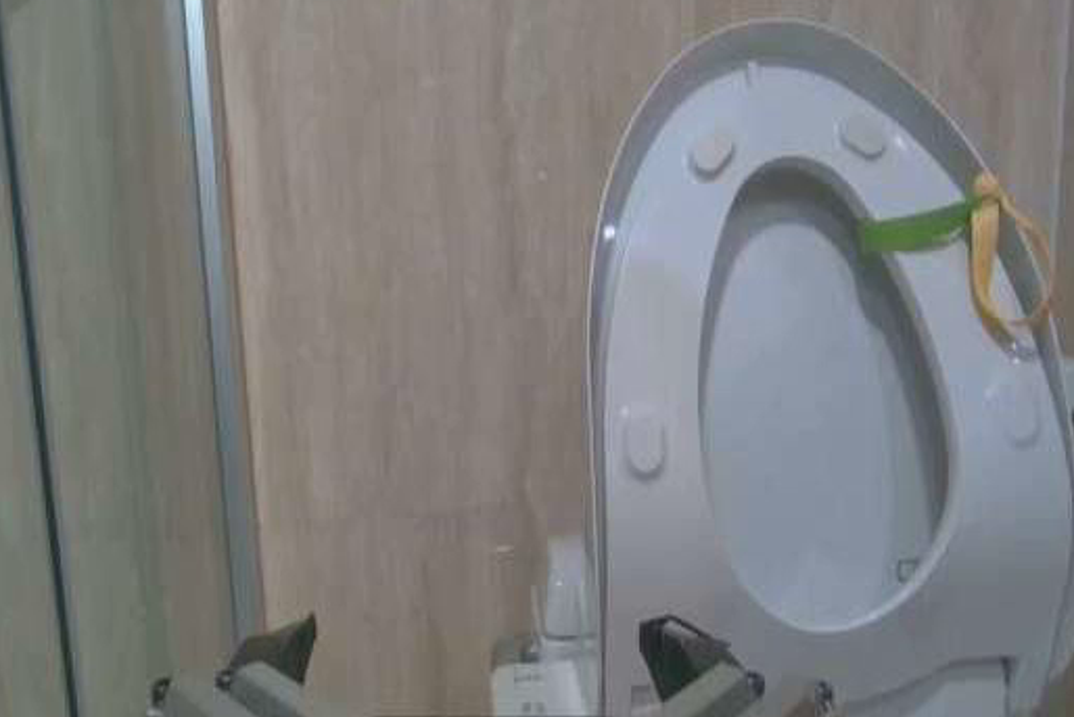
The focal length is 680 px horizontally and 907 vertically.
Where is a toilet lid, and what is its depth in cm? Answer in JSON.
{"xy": [834, 471], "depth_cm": 60.1}
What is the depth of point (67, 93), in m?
0.74
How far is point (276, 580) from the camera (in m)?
0.92
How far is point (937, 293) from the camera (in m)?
0.54
